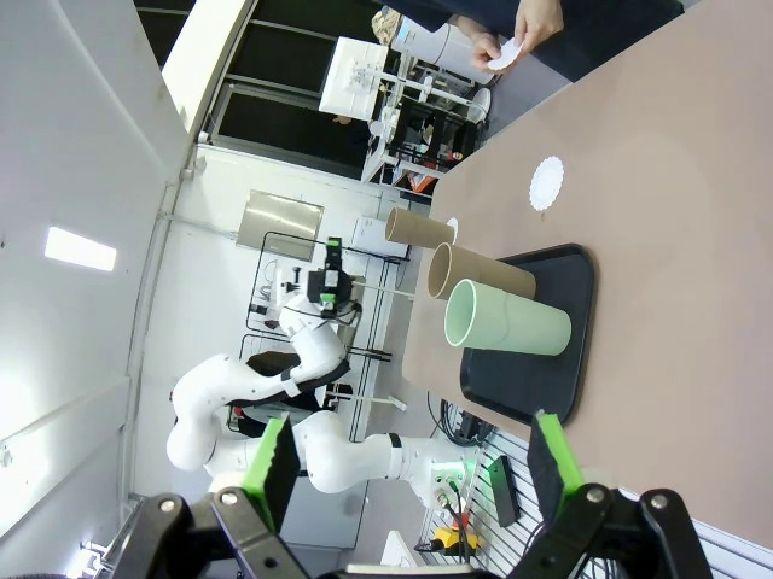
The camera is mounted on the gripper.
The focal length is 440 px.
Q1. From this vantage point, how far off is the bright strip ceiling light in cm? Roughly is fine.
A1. Around 216 cm.

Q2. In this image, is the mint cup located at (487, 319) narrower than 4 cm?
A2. no

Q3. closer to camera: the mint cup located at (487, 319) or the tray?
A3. It looks like the mint cup is nearer.

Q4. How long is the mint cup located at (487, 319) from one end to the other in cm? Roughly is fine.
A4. Probably 18 cm.

